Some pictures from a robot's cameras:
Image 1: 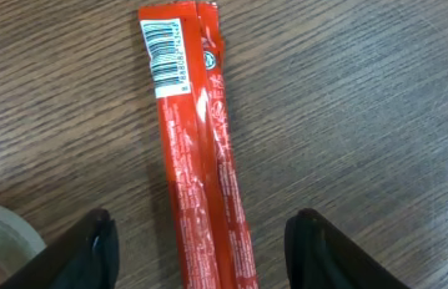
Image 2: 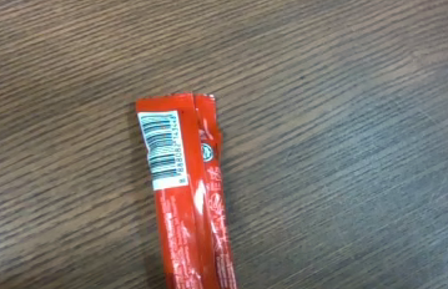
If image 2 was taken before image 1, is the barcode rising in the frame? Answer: Yes.
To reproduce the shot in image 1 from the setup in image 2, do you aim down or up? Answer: Down.
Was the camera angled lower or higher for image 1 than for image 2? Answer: Lower.
